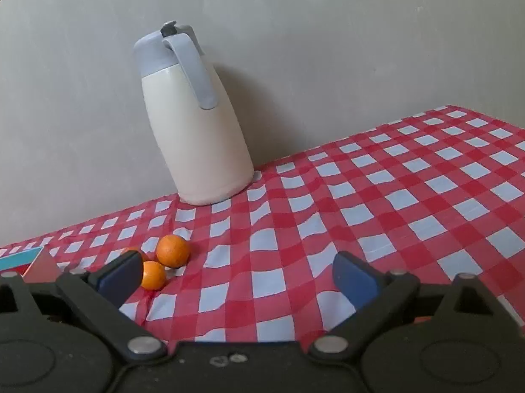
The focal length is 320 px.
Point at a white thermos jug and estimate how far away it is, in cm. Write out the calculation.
Location: (194, 122)
Edges: (152, 129), (228, 97)
Span in the image = √((228 − 152)² + (129 − 97)²) = 82 px
Actual span ≈ 12.0 cm
Depth = focal length × actual span / span in the image = 320 × 12.0 / 82 = 46.8 cm
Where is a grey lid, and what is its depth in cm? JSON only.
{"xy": [153, 55], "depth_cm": 40.2}
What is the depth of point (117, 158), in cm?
59.1
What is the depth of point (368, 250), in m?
0.27
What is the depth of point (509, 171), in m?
0.27
